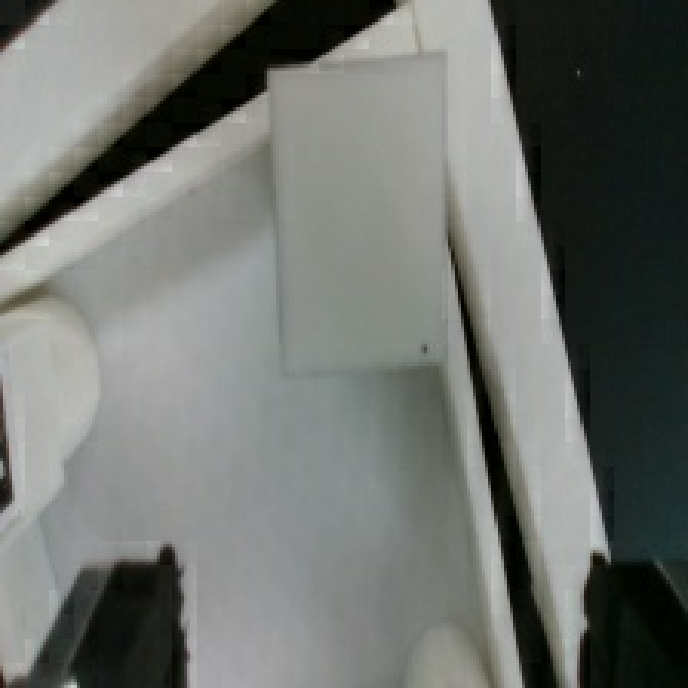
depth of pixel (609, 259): 18cm.
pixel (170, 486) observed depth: 19cm.
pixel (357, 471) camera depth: 19cm.
